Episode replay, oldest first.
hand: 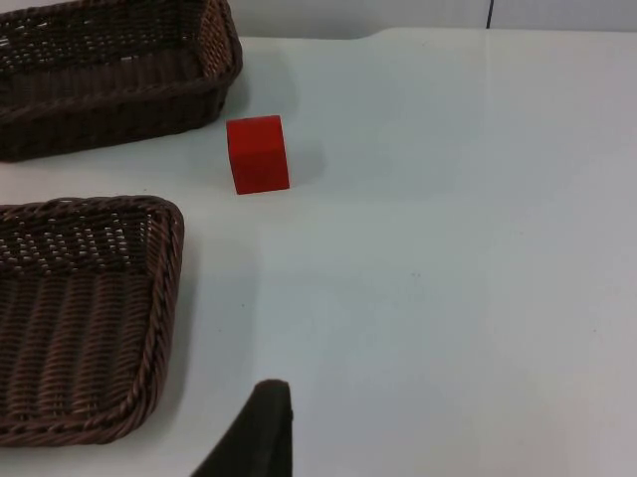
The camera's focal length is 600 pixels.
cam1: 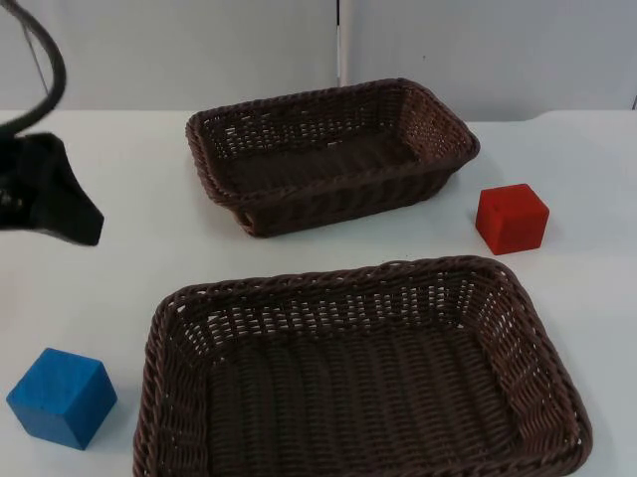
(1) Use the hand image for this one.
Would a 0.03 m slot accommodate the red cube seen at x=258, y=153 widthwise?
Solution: no
